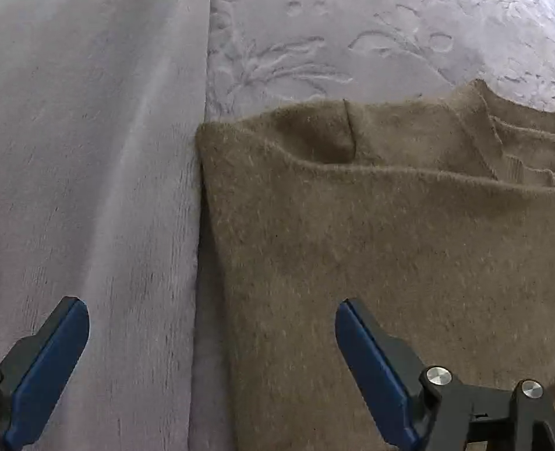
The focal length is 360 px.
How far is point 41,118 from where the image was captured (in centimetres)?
14.1

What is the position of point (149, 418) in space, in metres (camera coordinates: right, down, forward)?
(-0.045, 0.075, 0.117)

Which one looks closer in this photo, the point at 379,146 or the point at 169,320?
the point at 169,320

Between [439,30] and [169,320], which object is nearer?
[169,320]

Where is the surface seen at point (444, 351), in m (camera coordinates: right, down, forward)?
(0.084, 0.061, 0.154)

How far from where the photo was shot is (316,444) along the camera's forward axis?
0.130 metres

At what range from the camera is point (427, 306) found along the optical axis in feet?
0.529

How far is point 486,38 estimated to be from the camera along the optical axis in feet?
0.835

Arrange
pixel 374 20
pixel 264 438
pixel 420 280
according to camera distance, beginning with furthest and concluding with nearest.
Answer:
1. pixel 374 20
2. pixel 420 280
3. pixel 264 438

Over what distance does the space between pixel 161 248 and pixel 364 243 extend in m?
0.092

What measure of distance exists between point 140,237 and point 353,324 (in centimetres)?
8.9

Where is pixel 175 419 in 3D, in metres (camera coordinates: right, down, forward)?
(-0.036, 0.076, 0.120)

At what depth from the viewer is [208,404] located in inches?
4.98

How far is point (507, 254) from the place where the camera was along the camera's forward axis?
7.16 inches

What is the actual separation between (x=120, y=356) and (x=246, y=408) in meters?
0.053

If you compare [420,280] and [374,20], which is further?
[374,20]

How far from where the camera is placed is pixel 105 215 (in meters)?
0.138

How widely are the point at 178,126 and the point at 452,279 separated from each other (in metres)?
0.157

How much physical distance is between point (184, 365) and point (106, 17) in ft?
0.626

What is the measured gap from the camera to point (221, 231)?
0.491 ft

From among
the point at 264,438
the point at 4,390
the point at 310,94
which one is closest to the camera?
the point at 4,390

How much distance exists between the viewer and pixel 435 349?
154 millimetres
